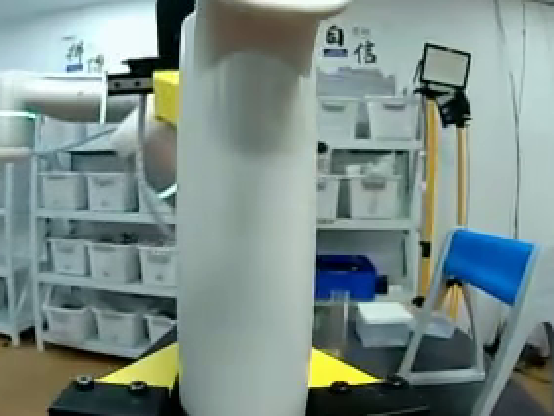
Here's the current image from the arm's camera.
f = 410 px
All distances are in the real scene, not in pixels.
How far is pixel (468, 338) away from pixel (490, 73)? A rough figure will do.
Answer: 8 ft
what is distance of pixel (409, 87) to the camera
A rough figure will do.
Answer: 9 ft
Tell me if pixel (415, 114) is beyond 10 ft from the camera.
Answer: no
